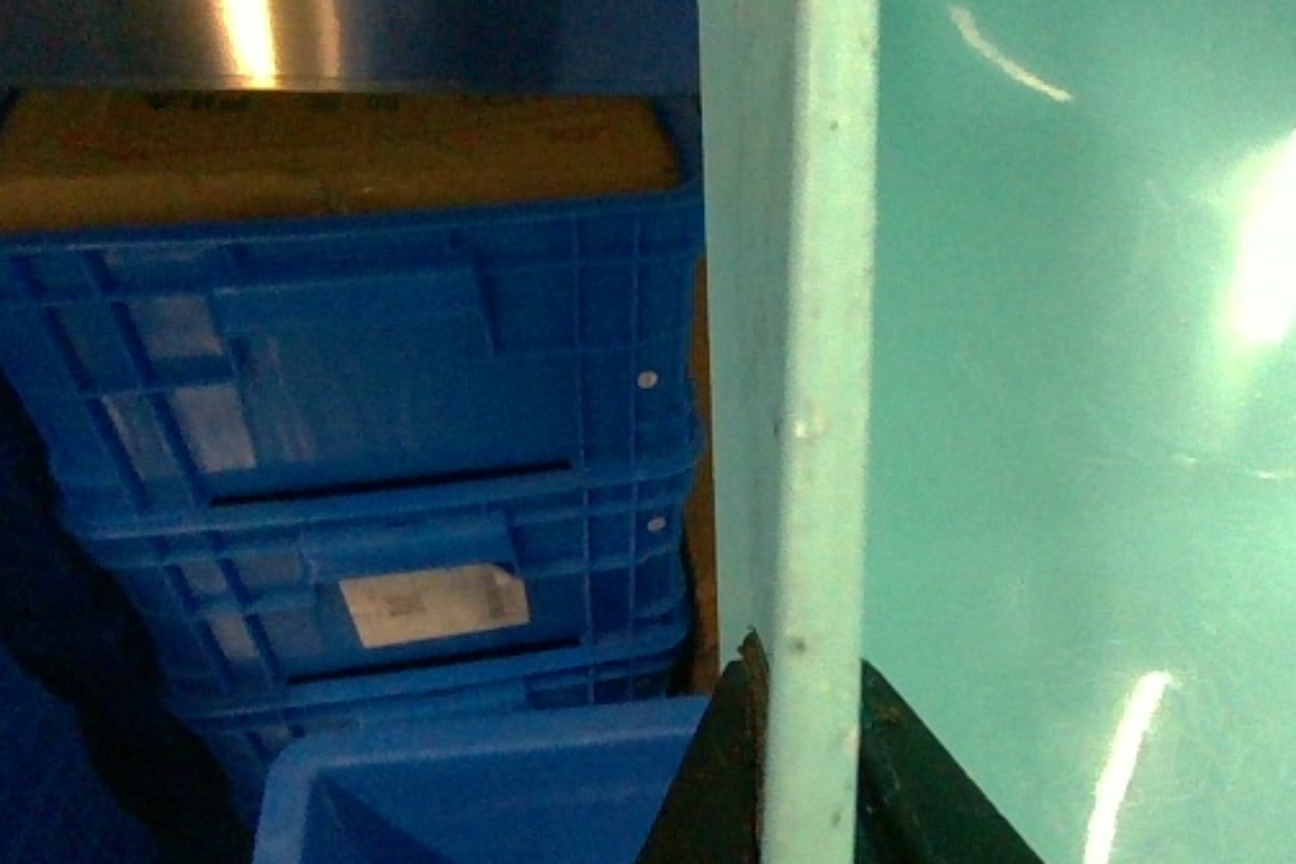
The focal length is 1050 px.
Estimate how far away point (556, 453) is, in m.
0.520
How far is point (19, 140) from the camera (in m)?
0.424
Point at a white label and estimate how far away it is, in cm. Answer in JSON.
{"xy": [430, 600], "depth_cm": 56.2}
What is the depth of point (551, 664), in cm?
62.3
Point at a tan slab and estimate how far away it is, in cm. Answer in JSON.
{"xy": [315, 158], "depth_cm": 44.4}
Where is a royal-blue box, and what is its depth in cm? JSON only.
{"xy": [466, 855], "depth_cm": 45.4}
